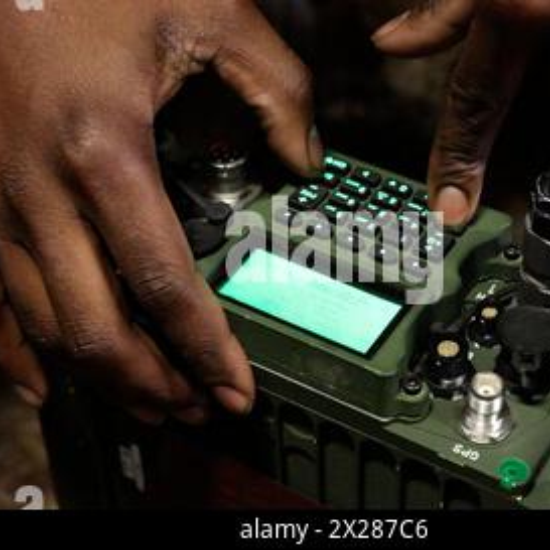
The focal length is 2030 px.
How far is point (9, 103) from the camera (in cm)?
69.8
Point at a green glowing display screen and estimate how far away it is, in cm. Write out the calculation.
Pixel: (311, 301)
Edge pixels: (232, 275), (387, 327)
Span in pixels = sqrt((387 - 232)^2 + (327 - 275)^2) = 163 px
Real span: about 5.7 cm
Depth = focal length * real span / span in pixels = 2030 * 5.7 / 163 = 71.0 cm
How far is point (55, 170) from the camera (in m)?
0.69
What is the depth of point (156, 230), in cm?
68.5
